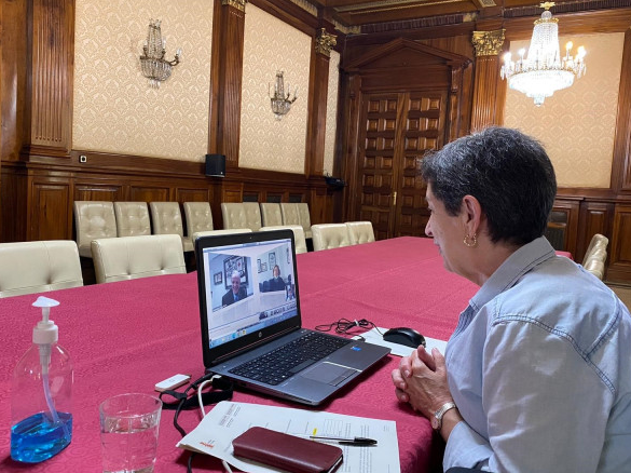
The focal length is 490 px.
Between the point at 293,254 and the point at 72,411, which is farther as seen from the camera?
the point at 293,254

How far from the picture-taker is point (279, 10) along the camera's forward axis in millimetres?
6426

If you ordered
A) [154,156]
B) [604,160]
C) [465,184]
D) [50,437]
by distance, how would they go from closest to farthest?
[50,437], [465,184], [154,156], [604,160]

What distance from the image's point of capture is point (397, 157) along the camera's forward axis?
764cm

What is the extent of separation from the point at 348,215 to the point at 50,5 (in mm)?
5190

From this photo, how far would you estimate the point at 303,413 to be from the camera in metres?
0.87

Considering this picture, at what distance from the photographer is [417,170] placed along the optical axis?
113 cm

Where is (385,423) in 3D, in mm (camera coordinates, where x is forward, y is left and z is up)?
(866, -122, -325)

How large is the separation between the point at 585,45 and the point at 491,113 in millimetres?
1367

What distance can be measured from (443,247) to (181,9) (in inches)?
196

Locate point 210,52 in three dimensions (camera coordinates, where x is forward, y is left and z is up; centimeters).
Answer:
(554, 118, 207)

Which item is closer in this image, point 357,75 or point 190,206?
point 190,206

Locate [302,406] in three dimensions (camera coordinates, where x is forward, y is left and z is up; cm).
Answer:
(91, 2, -31)

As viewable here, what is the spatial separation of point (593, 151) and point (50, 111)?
636 centimetres

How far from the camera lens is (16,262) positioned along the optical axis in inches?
69.8

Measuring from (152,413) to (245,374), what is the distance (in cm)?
30

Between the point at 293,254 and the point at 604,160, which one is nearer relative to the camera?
the point at 293,254

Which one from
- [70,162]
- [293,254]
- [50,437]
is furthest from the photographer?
[70,162]

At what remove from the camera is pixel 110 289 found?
5.68 ft

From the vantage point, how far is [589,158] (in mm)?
6569

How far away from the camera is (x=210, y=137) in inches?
223

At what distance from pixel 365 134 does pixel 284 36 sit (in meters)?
2.09

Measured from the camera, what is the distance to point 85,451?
2.36ft
